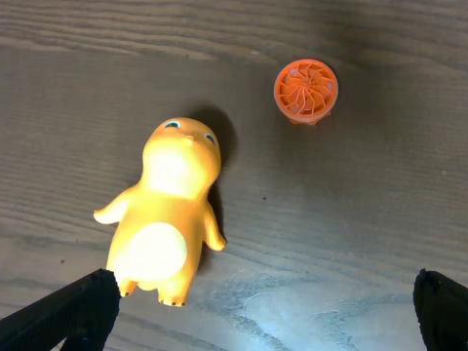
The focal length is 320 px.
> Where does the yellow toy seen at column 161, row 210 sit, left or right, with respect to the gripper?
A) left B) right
A
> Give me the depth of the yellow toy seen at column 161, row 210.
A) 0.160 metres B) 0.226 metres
B
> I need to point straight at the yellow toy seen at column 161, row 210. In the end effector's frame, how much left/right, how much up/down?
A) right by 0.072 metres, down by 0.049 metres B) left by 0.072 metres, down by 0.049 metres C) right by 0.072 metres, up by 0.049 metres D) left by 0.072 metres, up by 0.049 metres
B
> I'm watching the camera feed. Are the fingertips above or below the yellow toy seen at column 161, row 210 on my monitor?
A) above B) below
B
